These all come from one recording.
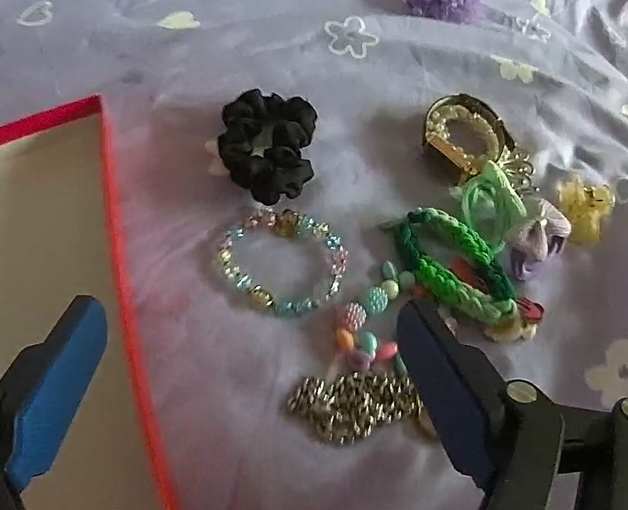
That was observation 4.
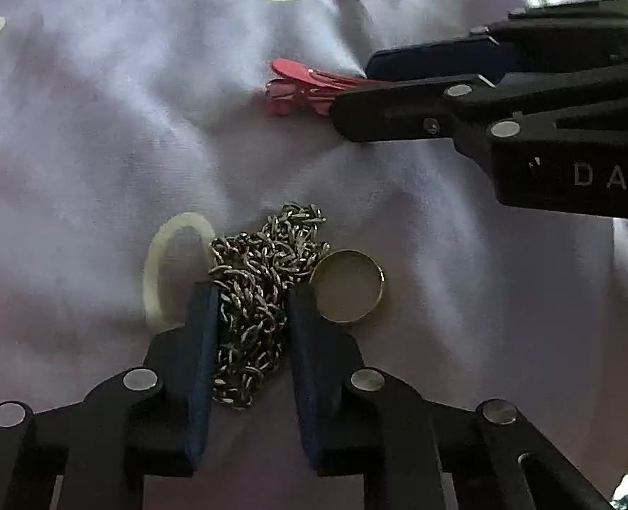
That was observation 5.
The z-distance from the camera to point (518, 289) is 12.8 centimetres.
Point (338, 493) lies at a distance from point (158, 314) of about 7.2 centimetres.
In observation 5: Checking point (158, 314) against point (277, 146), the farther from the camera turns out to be point (277, 146).
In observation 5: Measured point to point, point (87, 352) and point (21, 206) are 5.3 centimetres apart.
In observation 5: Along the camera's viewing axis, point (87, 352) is 11.0 centimetres out.
